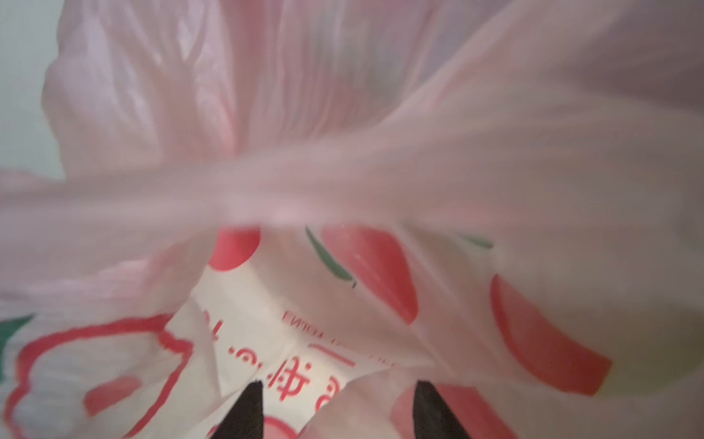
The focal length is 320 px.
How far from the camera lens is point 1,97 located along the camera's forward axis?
0.241 meters

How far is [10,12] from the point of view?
0.250 meters

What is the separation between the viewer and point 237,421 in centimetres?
7.6

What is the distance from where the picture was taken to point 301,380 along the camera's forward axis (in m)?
0.182

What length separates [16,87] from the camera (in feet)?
0.781

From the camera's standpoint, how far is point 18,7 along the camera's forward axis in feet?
0.815
